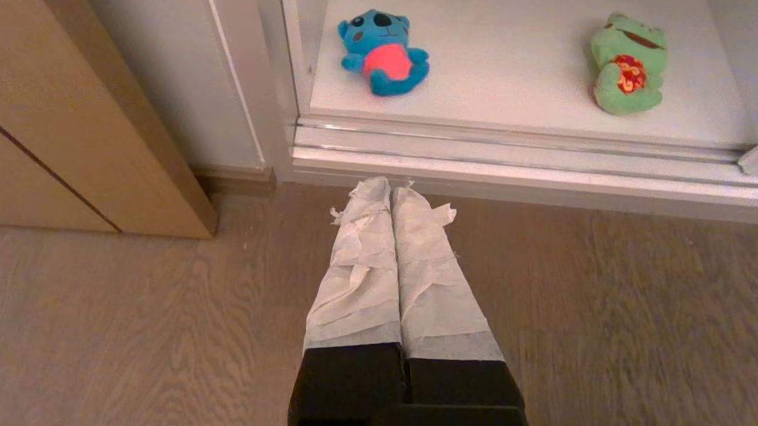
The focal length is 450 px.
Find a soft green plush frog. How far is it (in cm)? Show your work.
Position in the image: (629, 45)
Edges: (627, 16), (632, 112)
Span in the image = sqrt((632 - 627)**2 + (112 - 16)**2) = 96 px
True span ~ 17.3 cm
Distance from the camera = focal length * true span / span in the image = 450 * 17.3 / 96 = 81.1 cm
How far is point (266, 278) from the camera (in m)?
0.75
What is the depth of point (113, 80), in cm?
43.0
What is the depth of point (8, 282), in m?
0.75
